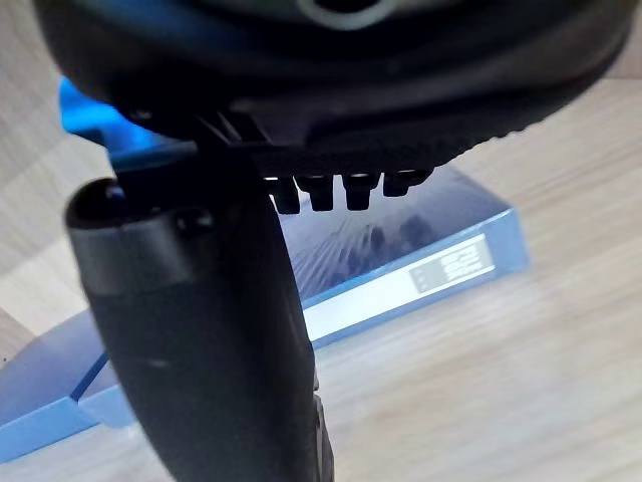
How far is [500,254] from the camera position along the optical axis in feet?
0.584

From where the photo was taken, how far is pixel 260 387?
2.38 inches

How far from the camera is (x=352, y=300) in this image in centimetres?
19.0

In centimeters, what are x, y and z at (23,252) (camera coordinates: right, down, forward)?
(-42.3, 1.3, 41.5)

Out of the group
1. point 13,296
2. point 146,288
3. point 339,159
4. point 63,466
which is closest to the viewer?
point 146,288

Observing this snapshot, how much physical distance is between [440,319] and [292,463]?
0.394ft

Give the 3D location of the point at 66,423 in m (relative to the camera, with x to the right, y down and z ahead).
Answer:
(-0.223, 0.154, 0.253)

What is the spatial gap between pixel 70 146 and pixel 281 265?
449mm

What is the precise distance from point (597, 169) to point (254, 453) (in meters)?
0.264

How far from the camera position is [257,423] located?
6.1cm

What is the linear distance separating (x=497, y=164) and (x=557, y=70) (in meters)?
0.264

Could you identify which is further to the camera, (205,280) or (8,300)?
(8,300)

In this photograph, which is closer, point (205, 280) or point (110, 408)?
point (205, 280)

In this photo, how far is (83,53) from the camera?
0.140 feet

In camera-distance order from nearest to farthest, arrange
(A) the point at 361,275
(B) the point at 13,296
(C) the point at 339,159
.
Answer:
(C) the point at 339,159 < (A) the point at 361,275 < (B) the point at 13,296

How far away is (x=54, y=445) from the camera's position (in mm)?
259

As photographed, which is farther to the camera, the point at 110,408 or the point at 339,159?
the point at 110,408

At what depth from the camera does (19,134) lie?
369mm

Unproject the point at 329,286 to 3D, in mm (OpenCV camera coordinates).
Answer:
(1, 27, 193)

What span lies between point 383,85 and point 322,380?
16.3cm

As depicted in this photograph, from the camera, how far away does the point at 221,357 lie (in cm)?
5.5

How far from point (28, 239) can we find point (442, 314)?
1.749ft

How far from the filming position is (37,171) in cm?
38.2
